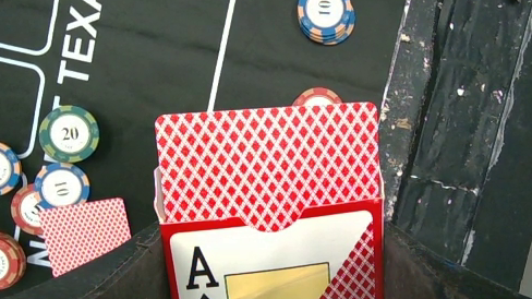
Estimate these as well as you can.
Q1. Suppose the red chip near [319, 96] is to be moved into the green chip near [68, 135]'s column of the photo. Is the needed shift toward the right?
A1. no

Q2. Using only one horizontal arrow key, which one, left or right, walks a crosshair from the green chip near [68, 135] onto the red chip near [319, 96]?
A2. right

